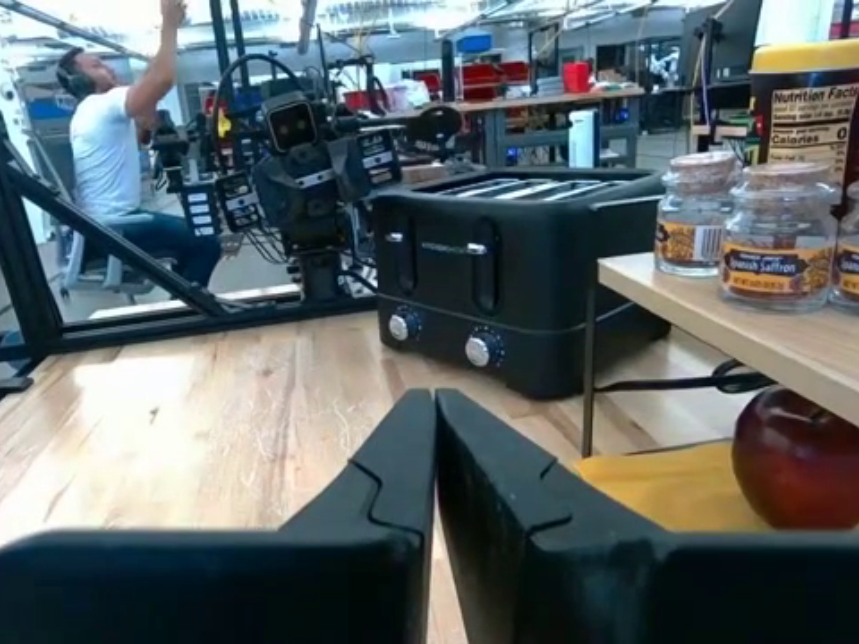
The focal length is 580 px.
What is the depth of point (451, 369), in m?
0.549
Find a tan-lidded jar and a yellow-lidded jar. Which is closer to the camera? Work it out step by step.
Tan-lidded jar: pixel (781, 226), depth ≈ 23.9 cm
Yellow-lidded jar: pixel (813, 77), depth ≈ 27.5 cm
Compare the depths: 23.9 < 27.5
Closer: tan-lidded jar
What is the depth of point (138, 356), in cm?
64.6
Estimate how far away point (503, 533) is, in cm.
6.4
